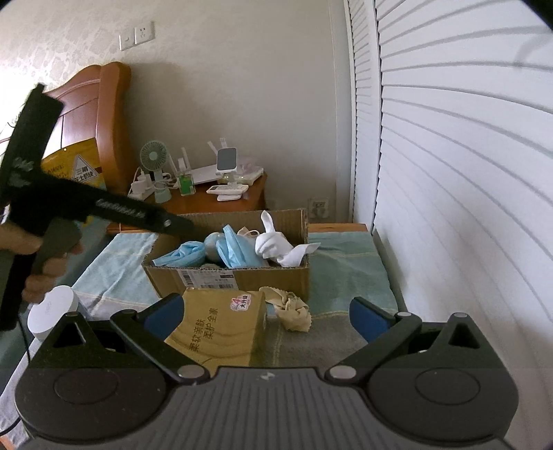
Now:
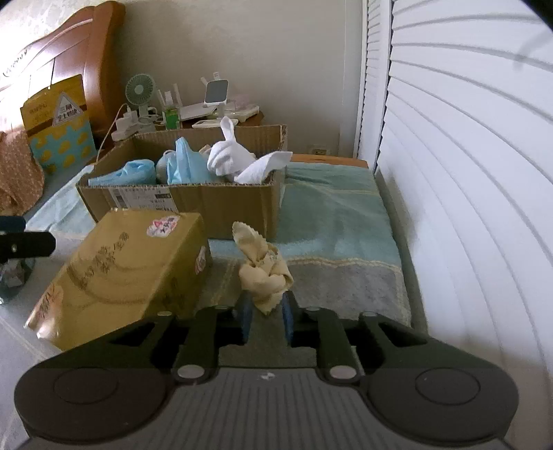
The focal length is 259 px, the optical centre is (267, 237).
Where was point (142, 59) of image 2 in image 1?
[150, 122]
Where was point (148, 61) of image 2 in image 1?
[156, 124]
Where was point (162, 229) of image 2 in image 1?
[242, 305]
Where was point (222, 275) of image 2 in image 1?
[276, 330]
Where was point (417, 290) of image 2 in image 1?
hidden
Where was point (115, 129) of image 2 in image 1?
[131, 192]
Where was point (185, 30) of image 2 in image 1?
[190, 95]
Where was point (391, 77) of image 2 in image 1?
[382, 153]
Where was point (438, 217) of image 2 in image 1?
[420, 274]
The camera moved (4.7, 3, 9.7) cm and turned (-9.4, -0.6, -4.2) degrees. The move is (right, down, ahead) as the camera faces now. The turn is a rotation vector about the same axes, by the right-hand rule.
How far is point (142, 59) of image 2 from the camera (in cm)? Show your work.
In image 1: (150, 122)
Lens distortion: too large to triangulate
Depth ≈ 73.3 cm
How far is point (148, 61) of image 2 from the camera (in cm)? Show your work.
In image 1: (156, 124)
Lens distortion: too large to triangulate
Depth ≈ 73.9 cm
